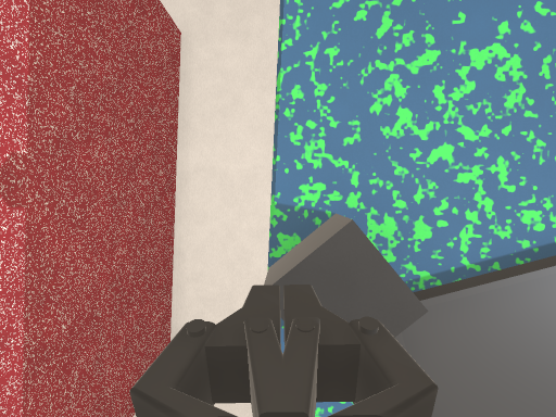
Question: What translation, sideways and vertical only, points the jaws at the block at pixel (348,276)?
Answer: 2.4 centimeters to the right and 0.2 centimeters up, then it's aligned.

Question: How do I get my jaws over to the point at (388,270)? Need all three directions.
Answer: Move the gripper 3.8 centimeters to the right, 0.4 centimeters up and 1.6 centimeters forward.

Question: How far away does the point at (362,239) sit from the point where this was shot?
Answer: The depth is 11.4 centimeters.

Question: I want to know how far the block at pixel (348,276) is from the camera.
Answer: Roughly 11.5 centimeters from the viewpoint.

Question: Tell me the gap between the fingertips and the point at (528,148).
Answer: About 14.0 centimeters.

